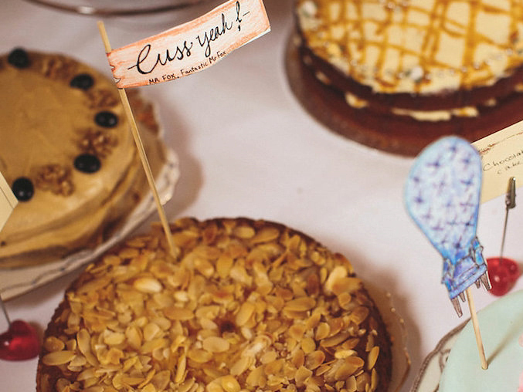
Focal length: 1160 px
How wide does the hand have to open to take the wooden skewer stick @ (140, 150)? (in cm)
Maybe 0.3cm.
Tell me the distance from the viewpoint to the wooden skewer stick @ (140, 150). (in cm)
It's 75.8cm away.
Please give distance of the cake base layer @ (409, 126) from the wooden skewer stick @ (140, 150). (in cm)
About 25.1cm.
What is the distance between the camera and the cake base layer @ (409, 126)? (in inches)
It's roughly 36.6in from the lens.
